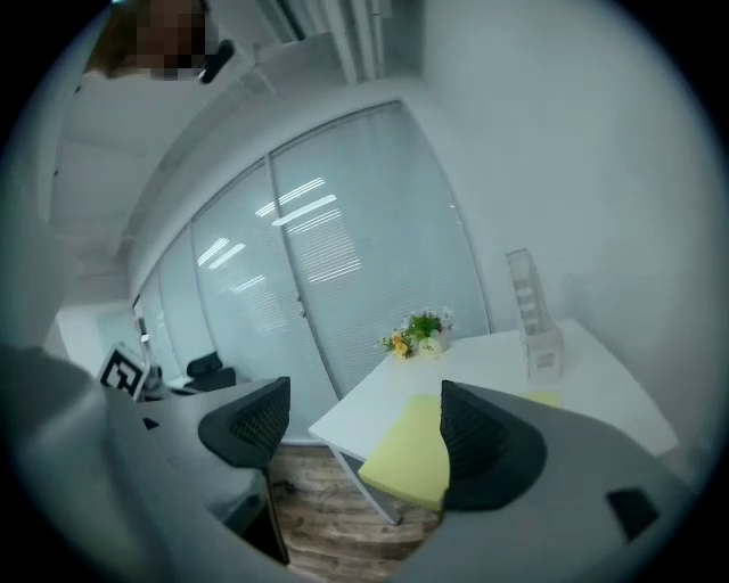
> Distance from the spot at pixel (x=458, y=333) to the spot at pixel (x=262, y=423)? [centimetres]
109.9
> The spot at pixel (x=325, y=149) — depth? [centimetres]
103.7
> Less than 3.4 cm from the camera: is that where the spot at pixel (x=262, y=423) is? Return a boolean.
False
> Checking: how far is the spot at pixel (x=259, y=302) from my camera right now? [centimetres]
117.6
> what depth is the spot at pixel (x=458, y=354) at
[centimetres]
57.5
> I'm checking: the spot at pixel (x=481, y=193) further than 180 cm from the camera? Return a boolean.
False
